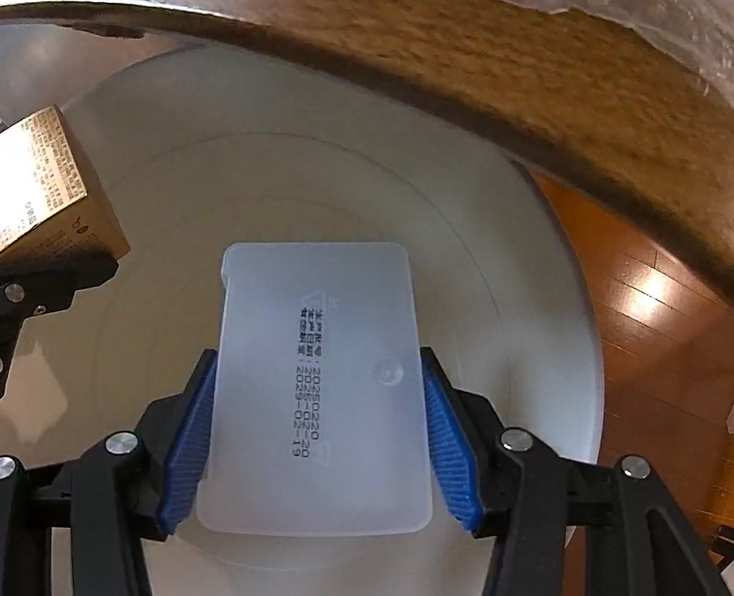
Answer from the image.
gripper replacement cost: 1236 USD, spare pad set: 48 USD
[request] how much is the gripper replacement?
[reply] The gripper replacement costs 1236 USD.
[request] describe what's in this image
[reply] A gripper with blue pads is around a frosted plastic box with printed dates, over a large round pale surface, with a small cardboard box, a wooden edge and a wood floor also in view.
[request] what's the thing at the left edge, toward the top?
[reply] a small cardboard box with printed text
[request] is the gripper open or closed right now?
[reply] It's partly open, with its fingers on either side of an object.
[request] Say the depth of point <656, 310>. (in cm)
[reply] 74.6 cm.
